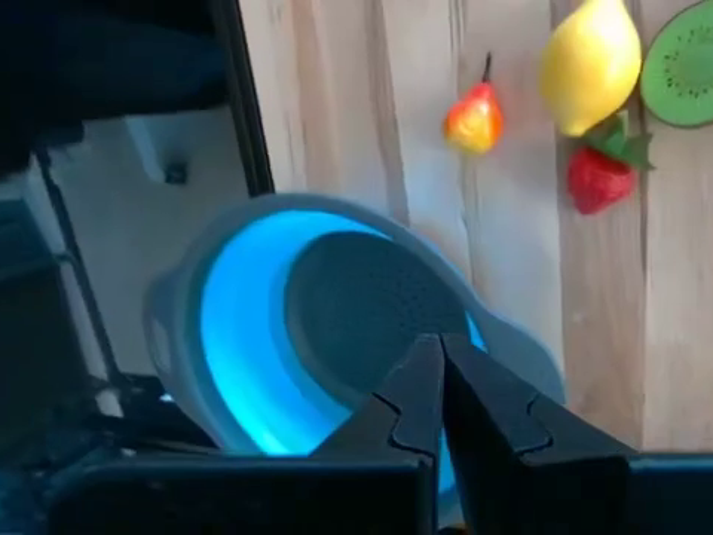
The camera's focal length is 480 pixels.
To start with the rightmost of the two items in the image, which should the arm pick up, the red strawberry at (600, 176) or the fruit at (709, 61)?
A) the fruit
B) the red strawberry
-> A)
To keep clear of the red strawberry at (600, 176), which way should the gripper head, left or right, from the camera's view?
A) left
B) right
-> A)
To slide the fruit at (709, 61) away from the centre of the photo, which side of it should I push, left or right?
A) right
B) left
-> B)
